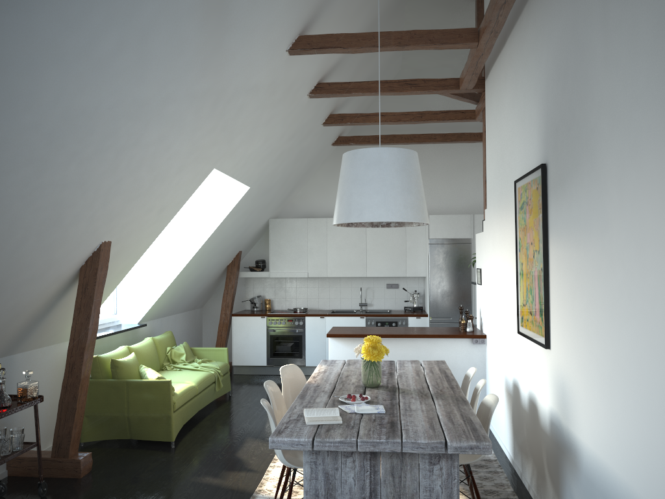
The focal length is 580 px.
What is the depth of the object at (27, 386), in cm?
411.1
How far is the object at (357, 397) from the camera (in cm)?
373.0
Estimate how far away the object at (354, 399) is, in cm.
372.1
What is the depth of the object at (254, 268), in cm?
918.7
